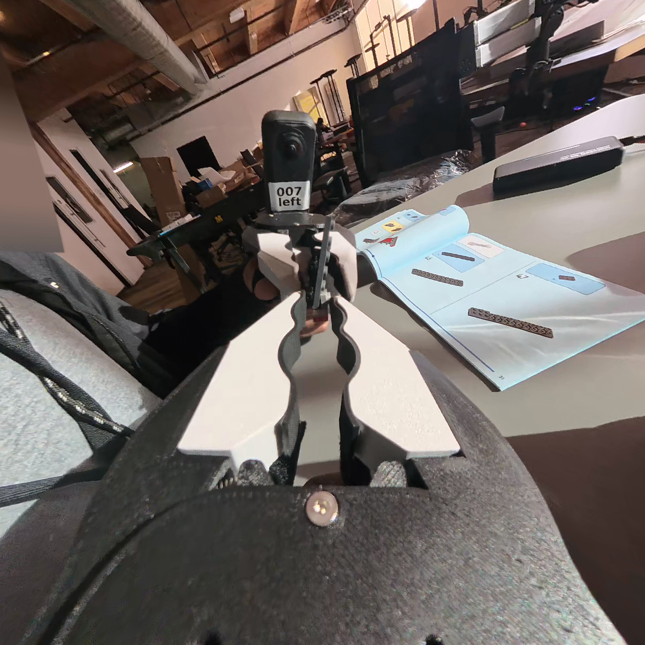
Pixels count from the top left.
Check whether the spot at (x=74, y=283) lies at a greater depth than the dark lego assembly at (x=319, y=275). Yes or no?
yes
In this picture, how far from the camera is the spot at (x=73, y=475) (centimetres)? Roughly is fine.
16
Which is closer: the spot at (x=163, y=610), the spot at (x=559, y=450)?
spot at (x=163, y=610)
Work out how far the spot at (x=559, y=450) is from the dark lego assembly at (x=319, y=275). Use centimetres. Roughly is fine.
16
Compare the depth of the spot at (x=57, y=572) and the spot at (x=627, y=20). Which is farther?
spot at (x=627, y=20)
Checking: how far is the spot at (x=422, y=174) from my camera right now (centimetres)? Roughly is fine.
93
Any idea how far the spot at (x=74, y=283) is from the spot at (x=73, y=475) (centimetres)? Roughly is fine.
22
